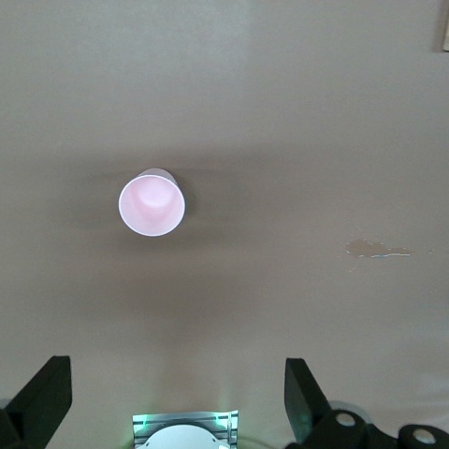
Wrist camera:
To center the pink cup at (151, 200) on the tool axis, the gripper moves 2.5 inches to the left and 2.8 inches up.
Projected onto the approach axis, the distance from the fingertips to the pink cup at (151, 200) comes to 13.7 inches.
